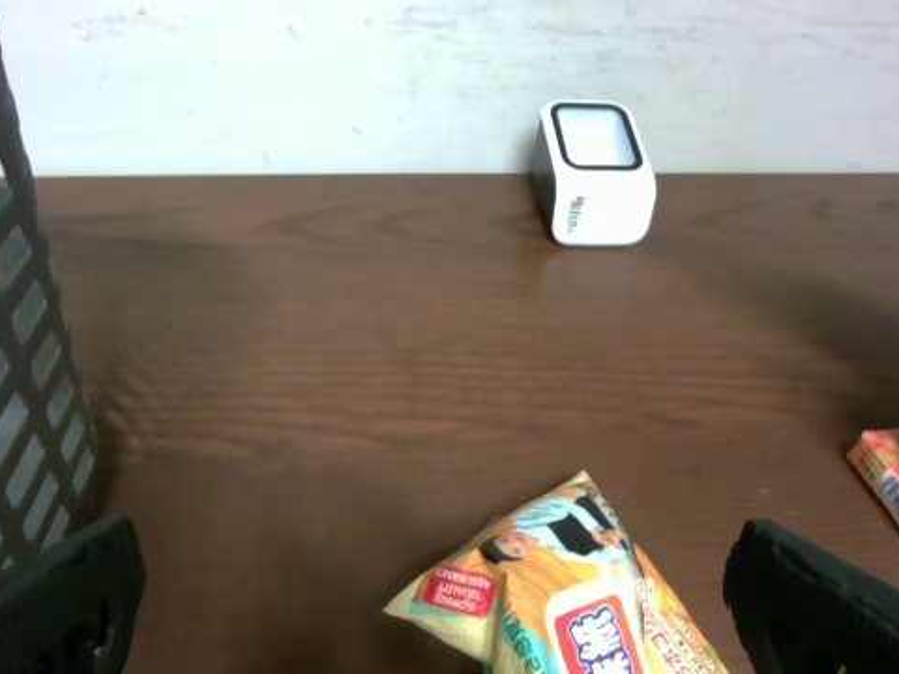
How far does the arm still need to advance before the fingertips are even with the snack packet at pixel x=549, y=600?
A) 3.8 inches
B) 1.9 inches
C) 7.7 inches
A

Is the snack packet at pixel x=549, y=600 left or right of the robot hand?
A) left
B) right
B

